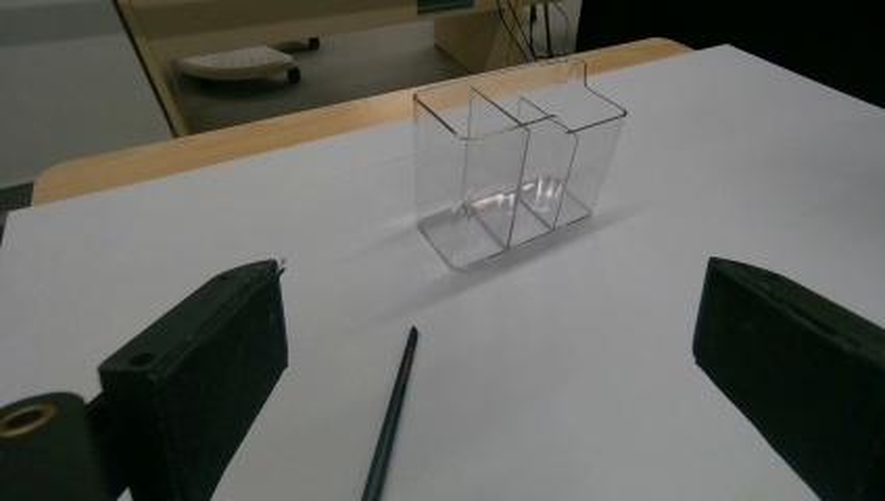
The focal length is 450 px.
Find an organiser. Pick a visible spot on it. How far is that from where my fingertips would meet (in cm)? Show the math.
Where the fingertips would meet: pixel (481, 280), depth ≈ 11.4 cm
Organiser: pixel (518, 130), depth ≈ 24.3 cm
Forward = object depth - fingertip depth = 24.3 - 11.4 = 12.9 cm
Right of the fingertips ≈ 3.1 cm
Down from the fingertips ≈ -7.2 cm
Total distance = √(forward² + right² + down²) = √(12.9² + 3.1² + (-7.2)²) = 15.1 cm
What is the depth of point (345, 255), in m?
0.311
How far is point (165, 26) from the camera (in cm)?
116.0
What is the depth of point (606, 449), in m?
0.221
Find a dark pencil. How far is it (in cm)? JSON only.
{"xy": [383, 458], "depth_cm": 21.4}
